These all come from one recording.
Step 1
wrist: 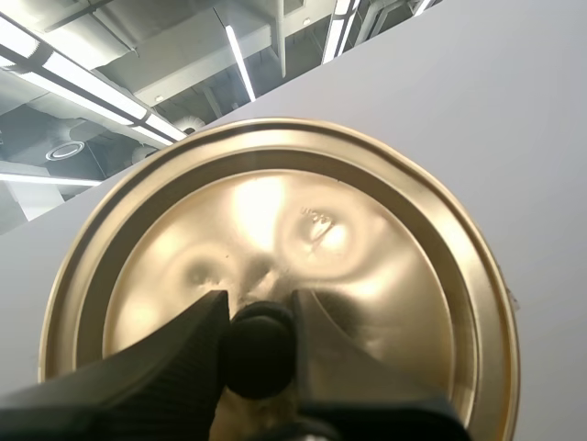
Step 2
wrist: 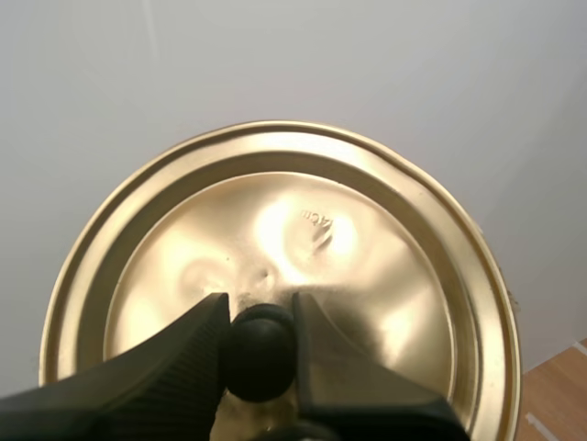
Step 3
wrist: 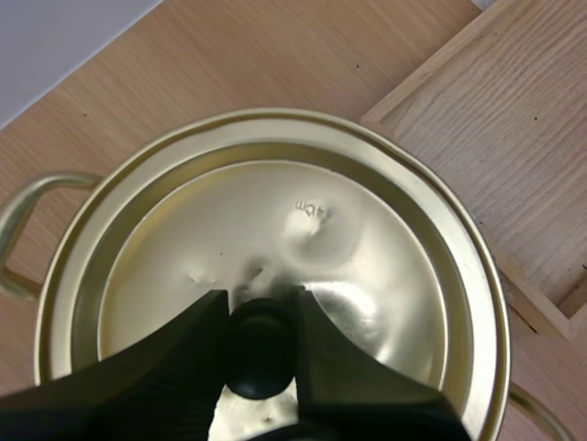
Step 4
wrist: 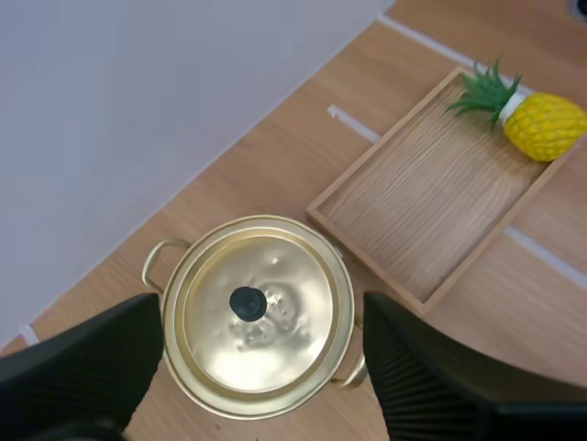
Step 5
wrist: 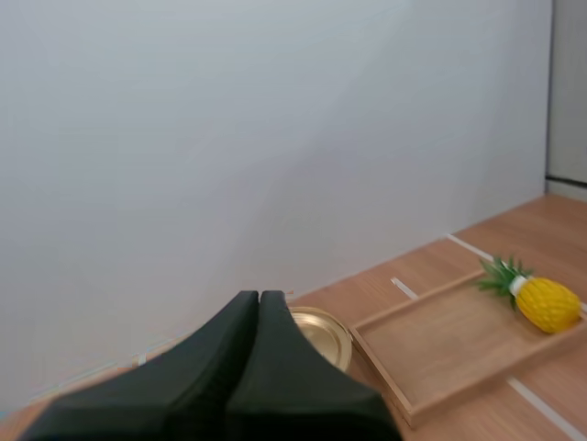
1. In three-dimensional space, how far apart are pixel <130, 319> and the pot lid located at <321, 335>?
About 32.0 centimeters
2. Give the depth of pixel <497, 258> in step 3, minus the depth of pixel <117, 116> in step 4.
-13.7 centimeters
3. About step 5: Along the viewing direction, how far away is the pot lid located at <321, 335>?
About 45.6 centimeters
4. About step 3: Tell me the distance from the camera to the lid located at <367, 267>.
About 14.0 centimeters
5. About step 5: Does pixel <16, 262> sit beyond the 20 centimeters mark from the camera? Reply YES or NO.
YES
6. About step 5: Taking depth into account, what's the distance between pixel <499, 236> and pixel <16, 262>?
About 79.4 centimeters
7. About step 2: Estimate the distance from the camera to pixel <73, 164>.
About 32.7 centimeters
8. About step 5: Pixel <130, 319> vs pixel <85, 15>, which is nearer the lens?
Pixel <85, 15>
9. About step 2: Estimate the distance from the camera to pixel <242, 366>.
About 11.1 centimeters
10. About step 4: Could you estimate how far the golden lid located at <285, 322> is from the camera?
About 29.4 centimeters
